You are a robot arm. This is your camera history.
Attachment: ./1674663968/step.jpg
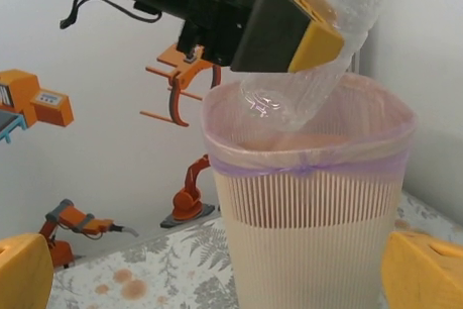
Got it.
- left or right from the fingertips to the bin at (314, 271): right
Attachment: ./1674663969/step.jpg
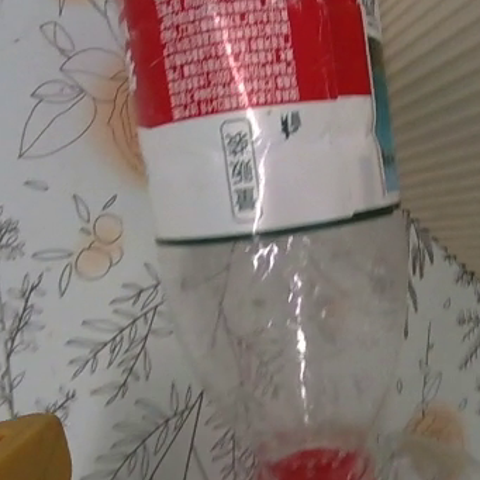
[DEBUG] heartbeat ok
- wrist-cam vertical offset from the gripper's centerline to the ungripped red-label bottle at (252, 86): up 5.1 centimetres
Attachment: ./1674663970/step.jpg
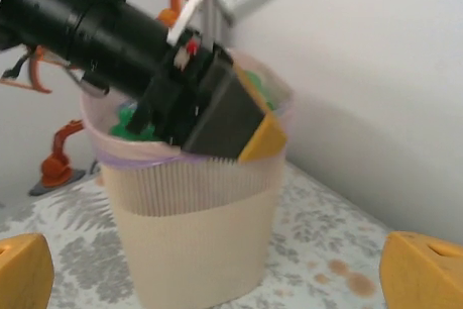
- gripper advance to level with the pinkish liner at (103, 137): 27.1 centimetres
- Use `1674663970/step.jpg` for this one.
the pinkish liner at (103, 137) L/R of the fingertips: left
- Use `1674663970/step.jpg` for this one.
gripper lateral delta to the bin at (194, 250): left 2.4 centimetres
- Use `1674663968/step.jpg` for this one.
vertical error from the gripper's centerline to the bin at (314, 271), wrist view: down 30.8 centimetres
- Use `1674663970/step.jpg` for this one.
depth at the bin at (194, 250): 47.9 centimetres
